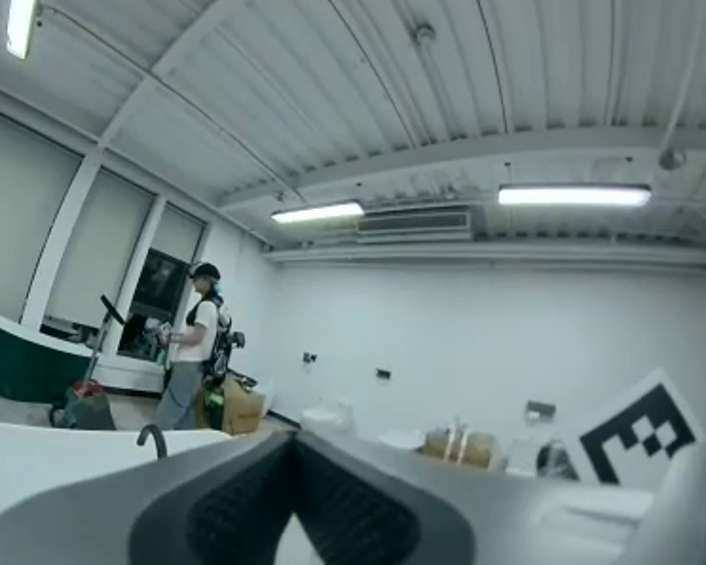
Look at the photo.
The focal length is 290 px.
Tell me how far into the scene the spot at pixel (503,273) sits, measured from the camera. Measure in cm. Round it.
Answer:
319 cm.
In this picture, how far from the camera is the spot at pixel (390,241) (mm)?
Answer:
3414 mm.
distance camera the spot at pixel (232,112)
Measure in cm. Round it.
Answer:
202 cm.
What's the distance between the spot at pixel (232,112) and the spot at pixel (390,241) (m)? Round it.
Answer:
2.18 m.
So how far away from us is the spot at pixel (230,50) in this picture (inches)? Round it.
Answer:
57 in.
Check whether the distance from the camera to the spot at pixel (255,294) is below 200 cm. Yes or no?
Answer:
No.
